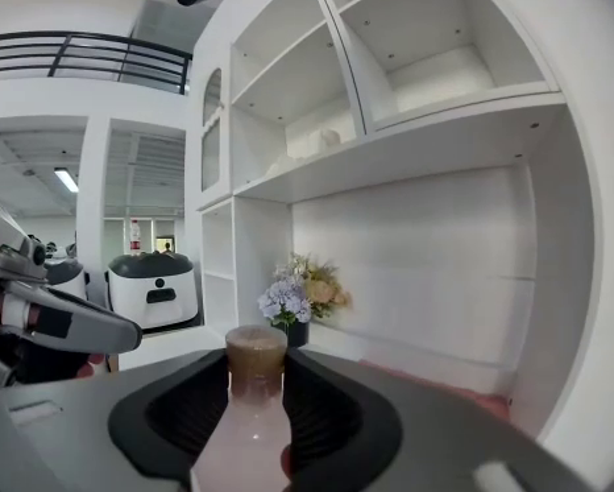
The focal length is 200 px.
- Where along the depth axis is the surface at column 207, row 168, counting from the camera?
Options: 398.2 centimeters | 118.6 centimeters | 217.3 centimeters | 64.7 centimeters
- 64.7 centimeters
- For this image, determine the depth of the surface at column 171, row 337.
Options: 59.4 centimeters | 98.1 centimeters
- 59.4 centimeters
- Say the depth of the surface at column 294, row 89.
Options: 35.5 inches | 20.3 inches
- 20.3 inches
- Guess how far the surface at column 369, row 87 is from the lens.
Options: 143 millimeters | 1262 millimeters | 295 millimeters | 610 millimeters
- 295 millimeters
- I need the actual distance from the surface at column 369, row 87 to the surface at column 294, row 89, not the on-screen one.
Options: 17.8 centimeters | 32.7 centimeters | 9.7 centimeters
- 32.7 centimeters
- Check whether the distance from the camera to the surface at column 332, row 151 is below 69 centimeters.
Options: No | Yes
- Yes
